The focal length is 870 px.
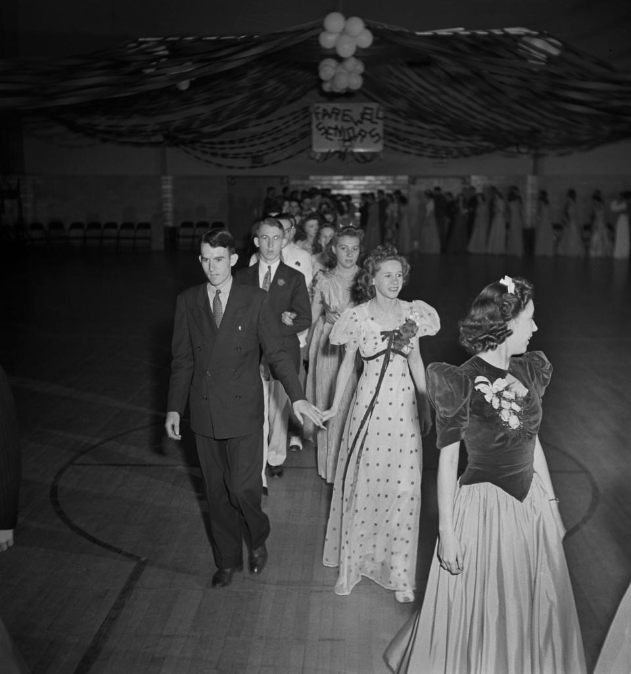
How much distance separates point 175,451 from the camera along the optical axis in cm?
598

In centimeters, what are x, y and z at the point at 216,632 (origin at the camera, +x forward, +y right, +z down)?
(361, -41, 123)

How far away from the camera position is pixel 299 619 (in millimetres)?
3709

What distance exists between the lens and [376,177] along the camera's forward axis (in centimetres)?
2145

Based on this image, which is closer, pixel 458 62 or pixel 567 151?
pixel 458 62

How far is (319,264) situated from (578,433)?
223 centimetres

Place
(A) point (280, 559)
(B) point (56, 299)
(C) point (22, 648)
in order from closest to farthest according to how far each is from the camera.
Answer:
(C) point (22, 648)
(A) point (280, 559)
(B) point (56, 299)

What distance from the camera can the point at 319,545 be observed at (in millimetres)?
4465

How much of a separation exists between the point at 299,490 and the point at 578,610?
1927mm

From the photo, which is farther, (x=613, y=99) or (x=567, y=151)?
(x=567, y=151)

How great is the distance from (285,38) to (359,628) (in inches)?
218

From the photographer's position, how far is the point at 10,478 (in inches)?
126

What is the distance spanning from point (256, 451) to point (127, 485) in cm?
168

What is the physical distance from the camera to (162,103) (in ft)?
46.5

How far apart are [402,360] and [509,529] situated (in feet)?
3.94

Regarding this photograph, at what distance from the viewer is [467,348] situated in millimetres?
2873

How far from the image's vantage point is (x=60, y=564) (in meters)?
4.26

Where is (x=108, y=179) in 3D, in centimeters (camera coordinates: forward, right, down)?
(2183, -521, -396)

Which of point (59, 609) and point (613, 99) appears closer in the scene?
point (59, 609)

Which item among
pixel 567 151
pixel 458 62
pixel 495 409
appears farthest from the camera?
pixel 567 151

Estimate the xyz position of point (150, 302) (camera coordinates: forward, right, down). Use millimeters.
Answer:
(12445, -2373, -500)

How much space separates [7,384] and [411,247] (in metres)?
18.0

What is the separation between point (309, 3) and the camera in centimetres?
1452
